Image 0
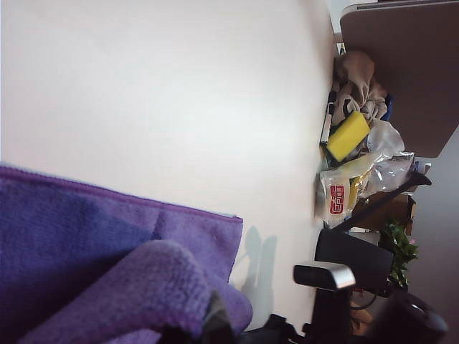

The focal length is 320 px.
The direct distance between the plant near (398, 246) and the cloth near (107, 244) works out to 147.6cm.
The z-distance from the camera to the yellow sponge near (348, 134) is 74.1cm.
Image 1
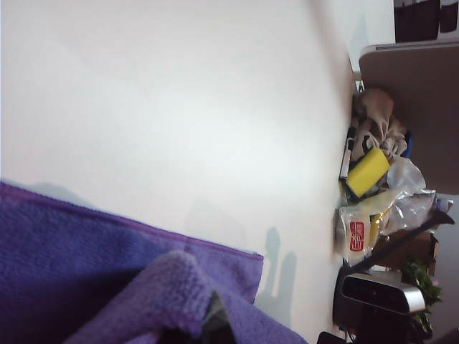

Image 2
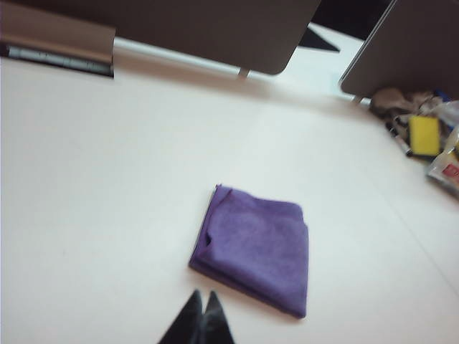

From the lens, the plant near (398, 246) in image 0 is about 141.4cm away.
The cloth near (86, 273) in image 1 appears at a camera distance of 16.9cm.
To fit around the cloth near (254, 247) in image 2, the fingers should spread 14.7cm.
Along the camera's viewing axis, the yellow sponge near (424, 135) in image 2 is 86.5cm out.
